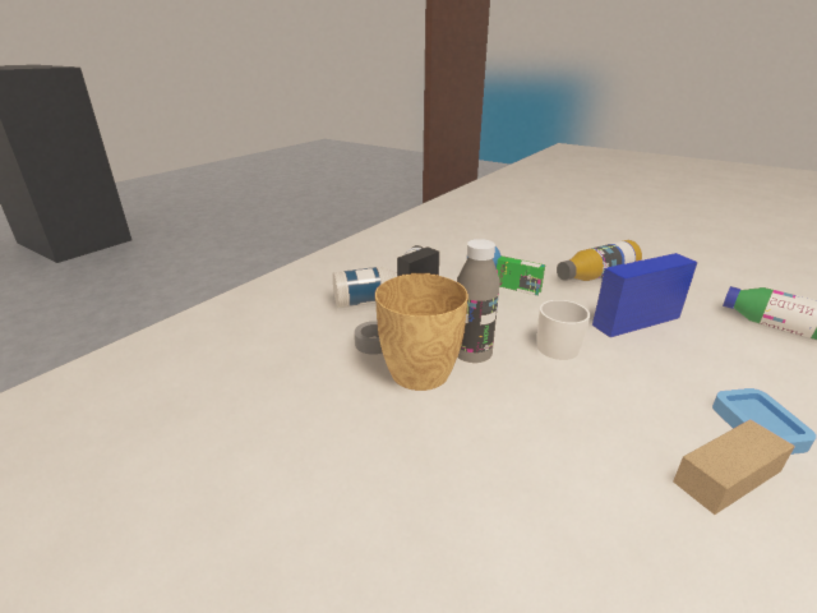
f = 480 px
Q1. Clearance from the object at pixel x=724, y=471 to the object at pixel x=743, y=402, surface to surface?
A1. 0.6 centimetres.

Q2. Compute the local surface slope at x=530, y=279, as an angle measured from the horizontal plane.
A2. 90 degrees.

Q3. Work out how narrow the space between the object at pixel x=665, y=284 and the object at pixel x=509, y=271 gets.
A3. 10.1 centimetres.

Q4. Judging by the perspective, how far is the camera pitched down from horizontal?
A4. 29 degrees.

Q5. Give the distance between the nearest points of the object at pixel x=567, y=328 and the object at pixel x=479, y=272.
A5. 5.5 centimetres.

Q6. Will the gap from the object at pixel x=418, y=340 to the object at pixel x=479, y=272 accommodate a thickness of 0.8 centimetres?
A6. No.

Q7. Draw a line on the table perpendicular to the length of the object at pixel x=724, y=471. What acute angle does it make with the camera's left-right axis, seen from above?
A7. 62 degrees.

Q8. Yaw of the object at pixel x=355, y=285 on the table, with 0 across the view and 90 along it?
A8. 17 degrees.

